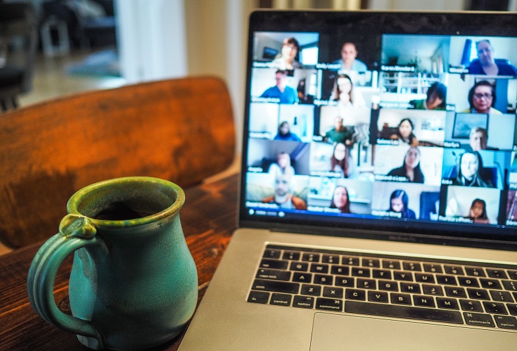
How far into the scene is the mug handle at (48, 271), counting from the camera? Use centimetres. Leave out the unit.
46.7

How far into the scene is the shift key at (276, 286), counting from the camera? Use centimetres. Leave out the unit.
59.4

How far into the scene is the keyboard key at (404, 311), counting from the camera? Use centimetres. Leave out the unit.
56.0

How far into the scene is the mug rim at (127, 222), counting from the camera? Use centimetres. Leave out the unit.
48.9

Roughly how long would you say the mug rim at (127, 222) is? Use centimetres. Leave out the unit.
8.4

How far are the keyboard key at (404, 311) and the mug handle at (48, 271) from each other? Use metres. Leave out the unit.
0.271

